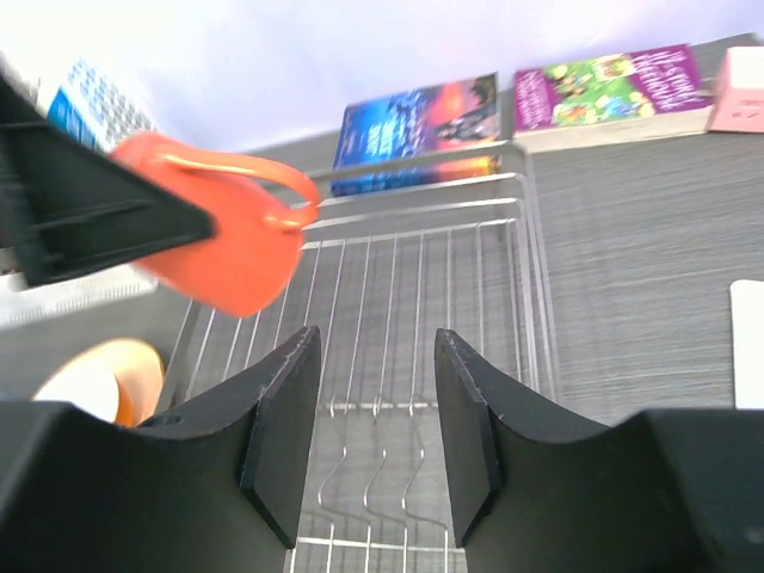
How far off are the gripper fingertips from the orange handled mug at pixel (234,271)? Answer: Approximately 0.142 metres
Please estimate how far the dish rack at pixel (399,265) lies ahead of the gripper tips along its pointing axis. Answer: Approximately 0.266 metres
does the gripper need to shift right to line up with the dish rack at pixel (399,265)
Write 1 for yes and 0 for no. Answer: 1
